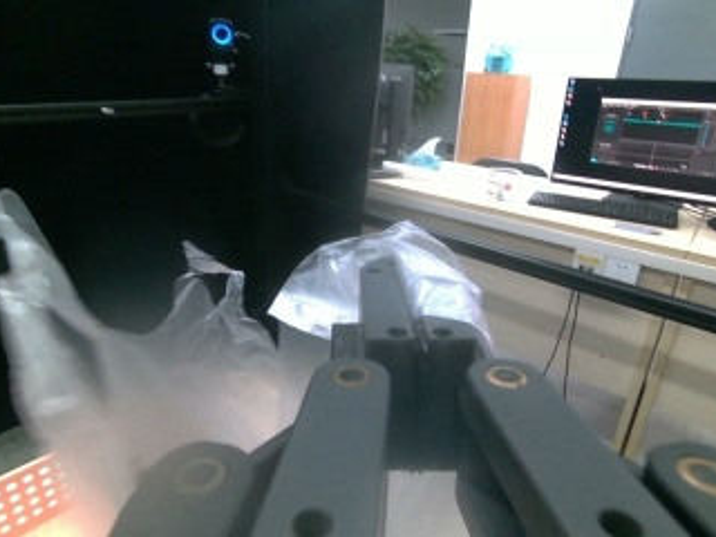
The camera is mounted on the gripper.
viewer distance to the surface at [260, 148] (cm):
156.8
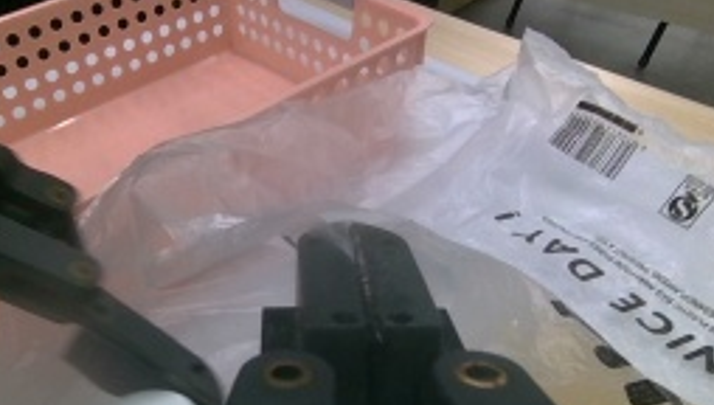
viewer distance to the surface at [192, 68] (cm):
47.6
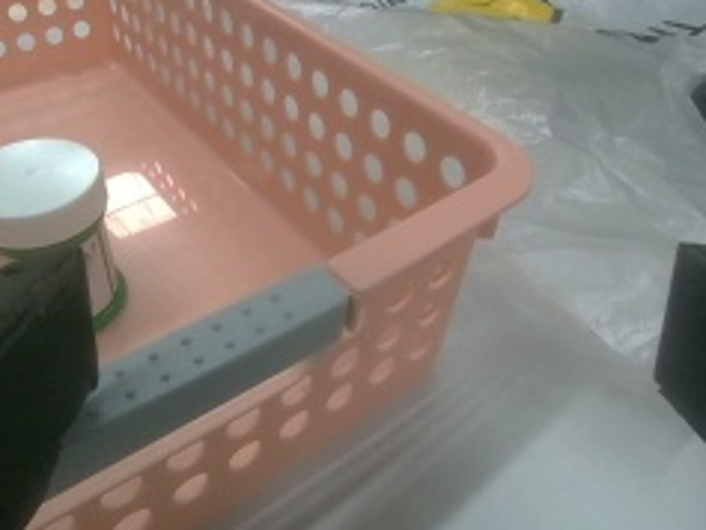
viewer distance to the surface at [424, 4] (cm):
43.6
